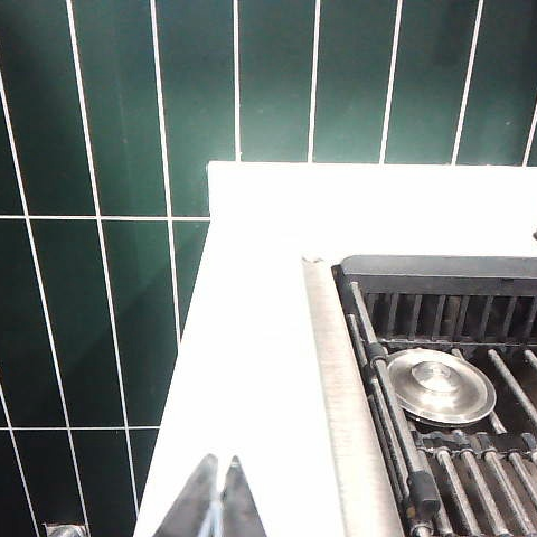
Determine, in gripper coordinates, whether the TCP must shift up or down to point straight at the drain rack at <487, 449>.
down
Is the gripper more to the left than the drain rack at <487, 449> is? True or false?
true
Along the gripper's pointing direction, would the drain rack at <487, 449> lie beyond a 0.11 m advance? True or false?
true
